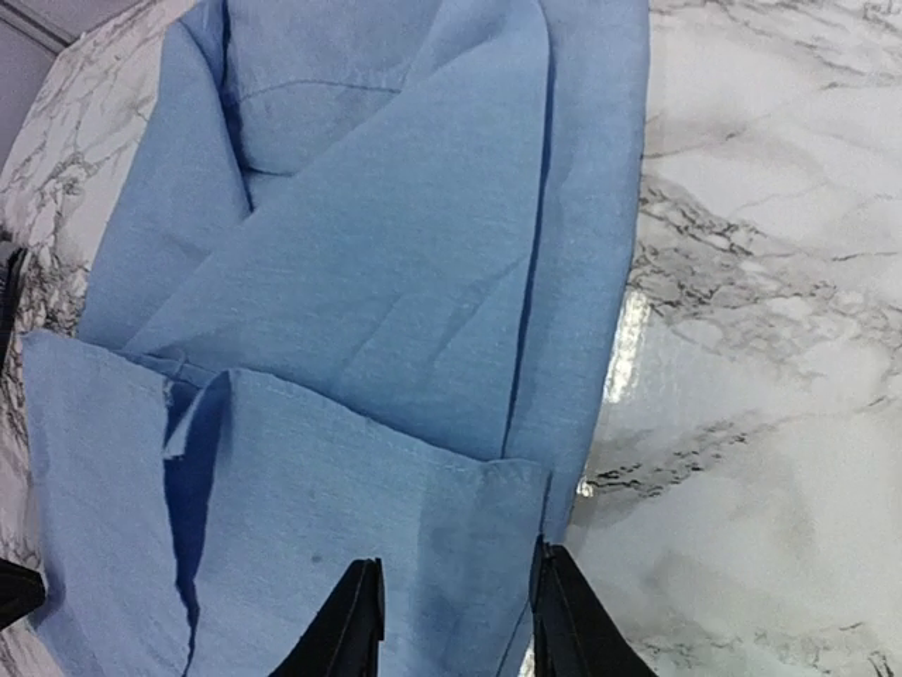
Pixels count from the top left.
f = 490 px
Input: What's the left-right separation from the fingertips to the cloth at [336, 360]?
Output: 31mm left.
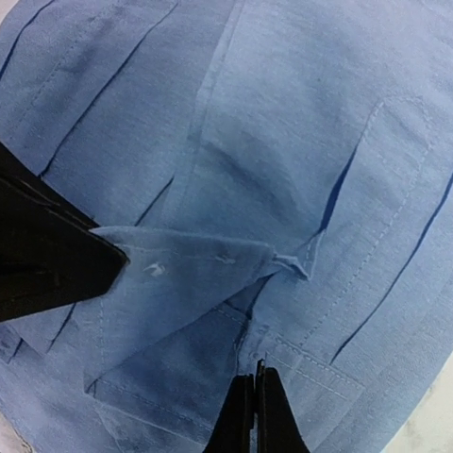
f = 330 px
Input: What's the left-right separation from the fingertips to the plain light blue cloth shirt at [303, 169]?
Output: 20mm right.
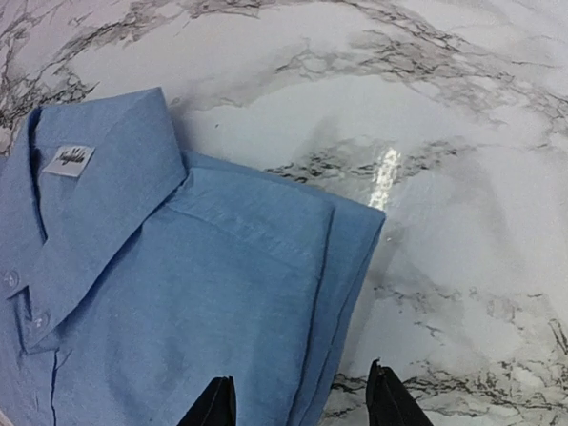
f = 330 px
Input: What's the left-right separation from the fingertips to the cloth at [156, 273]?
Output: 54mm left.
